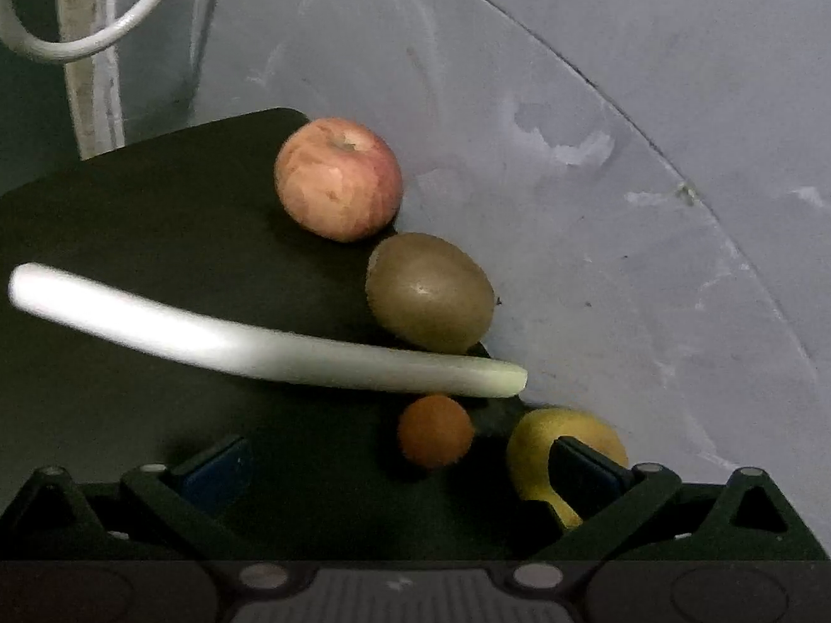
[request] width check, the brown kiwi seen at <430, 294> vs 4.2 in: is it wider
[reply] no
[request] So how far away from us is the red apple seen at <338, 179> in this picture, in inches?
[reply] 8.5
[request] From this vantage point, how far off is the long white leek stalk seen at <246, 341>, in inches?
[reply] 7.3
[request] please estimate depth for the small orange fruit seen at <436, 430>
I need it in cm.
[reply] 19.3
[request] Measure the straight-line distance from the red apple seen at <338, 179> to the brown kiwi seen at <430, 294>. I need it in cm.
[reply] 7.1
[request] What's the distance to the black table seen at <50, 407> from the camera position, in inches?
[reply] 6.3
